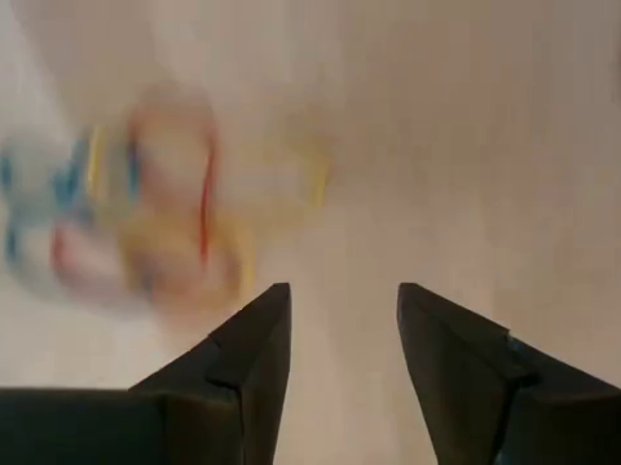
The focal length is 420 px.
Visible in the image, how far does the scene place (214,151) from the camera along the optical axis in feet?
0.506

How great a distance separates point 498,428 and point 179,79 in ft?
0.456

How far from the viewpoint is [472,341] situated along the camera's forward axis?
0.072 metres

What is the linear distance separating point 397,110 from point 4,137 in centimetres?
15.5

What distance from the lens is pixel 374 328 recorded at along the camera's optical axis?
173mm

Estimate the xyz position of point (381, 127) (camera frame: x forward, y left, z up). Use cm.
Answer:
(14.1, -2.4, 3.5)

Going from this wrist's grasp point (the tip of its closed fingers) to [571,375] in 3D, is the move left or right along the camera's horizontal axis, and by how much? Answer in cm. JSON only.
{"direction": "right", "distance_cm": 2.9}

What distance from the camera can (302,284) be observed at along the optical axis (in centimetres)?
17.0

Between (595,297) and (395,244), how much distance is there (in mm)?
75

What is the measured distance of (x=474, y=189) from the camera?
0.143m

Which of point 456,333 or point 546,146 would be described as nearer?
point 456,333

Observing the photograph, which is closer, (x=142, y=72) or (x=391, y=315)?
(x=142, y=72)

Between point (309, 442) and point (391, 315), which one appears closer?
point (391, 315)

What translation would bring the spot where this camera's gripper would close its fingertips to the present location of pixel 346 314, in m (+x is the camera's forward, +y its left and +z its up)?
(0.063, -0.005, -0.014)

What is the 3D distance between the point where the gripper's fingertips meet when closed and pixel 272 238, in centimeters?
6.3

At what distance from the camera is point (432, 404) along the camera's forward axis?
8.5cm

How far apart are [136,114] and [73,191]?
47 millimetres

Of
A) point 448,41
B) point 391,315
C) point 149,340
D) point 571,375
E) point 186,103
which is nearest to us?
point 571,375

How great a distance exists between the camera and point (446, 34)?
127 mm

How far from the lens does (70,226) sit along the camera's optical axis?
0.179 m

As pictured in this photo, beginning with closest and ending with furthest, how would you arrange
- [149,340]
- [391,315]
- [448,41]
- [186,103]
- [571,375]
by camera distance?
[571,375], [448,41], [186,103], [391,315], [149,340]

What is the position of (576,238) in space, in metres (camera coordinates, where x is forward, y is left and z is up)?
(0.144, -0.092, -0.002)

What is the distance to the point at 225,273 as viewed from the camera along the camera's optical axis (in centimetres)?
17.4

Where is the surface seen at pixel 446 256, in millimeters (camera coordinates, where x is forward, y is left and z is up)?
(155, -50, -9)

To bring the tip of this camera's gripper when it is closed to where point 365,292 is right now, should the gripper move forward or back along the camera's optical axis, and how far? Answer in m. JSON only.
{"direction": "forward", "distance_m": 0.057}

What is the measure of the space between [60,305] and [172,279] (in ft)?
0.213
